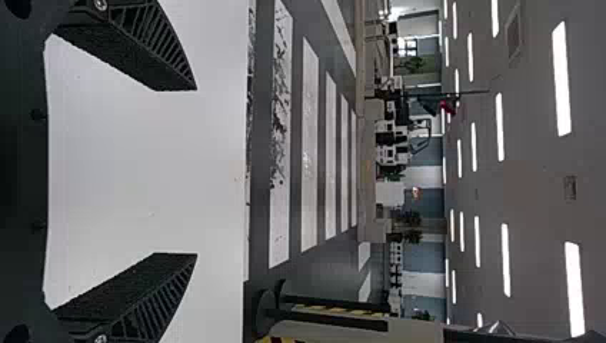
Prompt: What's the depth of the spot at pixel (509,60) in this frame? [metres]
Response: approx. 5.00 meters

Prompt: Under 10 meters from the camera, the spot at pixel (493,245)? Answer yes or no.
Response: yes

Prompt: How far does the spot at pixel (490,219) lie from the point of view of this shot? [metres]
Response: approx. 6.51 meters

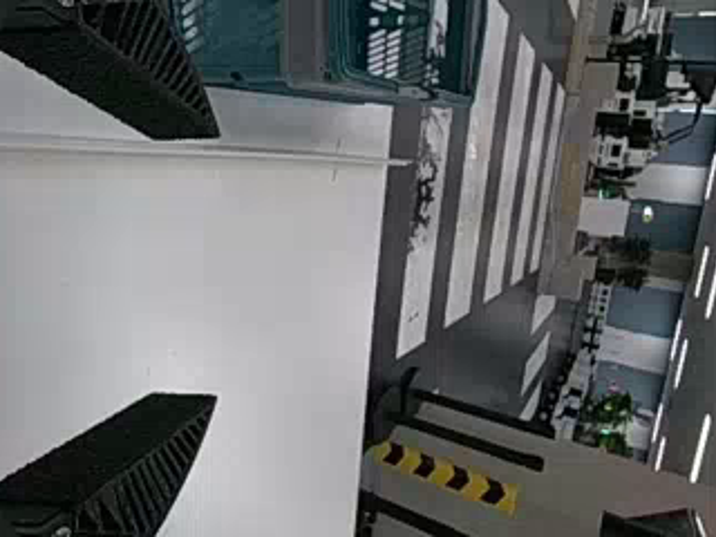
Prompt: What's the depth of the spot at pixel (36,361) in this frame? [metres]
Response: approx. 0.36 meters

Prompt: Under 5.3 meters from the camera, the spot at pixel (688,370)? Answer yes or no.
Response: no

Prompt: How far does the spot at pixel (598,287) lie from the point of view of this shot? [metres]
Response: approx. 14.04 meters

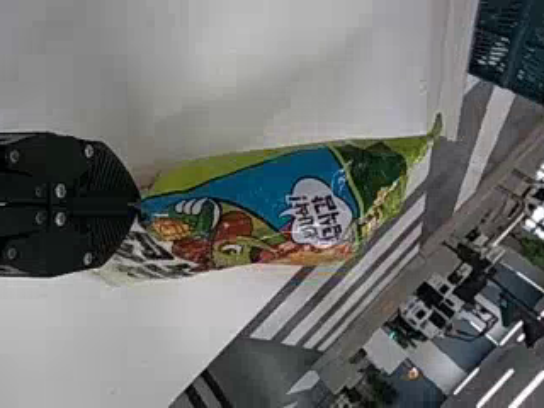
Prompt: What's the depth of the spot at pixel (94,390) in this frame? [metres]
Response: approx. 0.42 meters

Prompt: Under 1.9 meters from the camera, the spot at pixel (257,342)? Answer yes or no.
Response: no

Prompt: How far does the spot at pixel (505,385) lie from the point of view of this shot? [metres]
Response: approx. 8.54 meters

